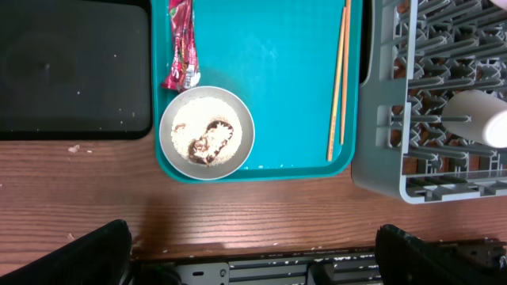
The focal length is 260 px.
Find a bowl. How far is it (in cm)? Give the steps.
Position in the image: (200, 172)
Endpoints: (159, 133), (254, 133)
Apparent span = 254 - 159 = 95 px
Actual span ~ 12.4 cm
Depth = focal length * actual span / apparent span = 260 * 12.4 / 95 = 33.9 cm
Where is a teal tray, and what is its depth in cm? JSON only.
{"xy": [266, 39], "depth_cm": 37.8}
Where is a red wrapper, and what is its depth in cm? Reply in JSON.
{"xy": [184, 77], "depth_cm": 31.9}
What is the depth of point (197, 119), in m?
0.35
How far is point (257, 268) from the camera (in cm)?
39.0
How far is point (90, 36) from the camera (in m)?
0.33
